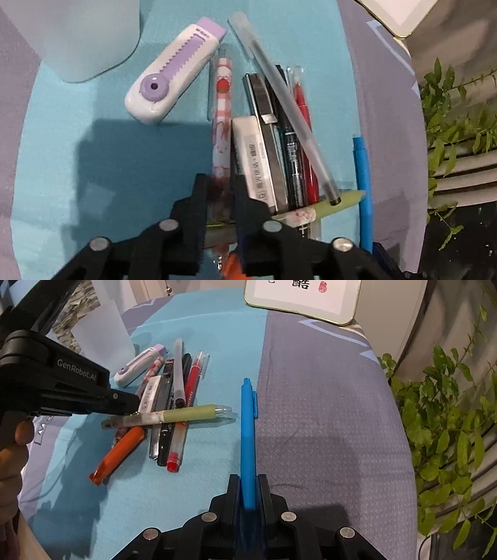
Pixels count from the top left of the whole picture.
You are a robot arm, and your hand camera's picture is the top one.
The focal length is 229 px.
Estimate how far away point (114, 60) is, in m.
0.122
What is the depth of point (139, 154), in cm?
12.1
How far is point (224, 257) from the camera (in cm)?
11.3
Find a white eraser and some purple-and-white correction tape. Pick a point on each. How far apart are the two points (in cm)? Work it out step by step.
White eraser: pixel (251, 153), depth ≈ 12.8 cm
Purple-and-white correction tape: pixel (173, 76), depth ≈ 12.3 cm
Offset in the image plane ≈ 6.1 cm
Depth offset = 12.8 - 12.3 = 0.5 cm
Total distance = sqrt(offset in the image plane^2 + depth offset^2) = sqrt(6.1^2 + 0.5^2) = 6.1 cm
